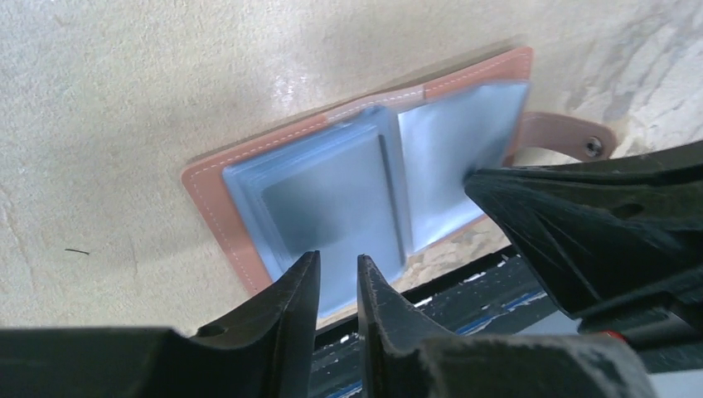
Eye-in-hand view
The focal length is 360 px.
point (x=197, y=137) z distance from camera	5.0 in.
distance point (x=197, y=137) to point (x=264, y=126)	1.0 in.
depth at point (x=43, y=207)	4.7 in.
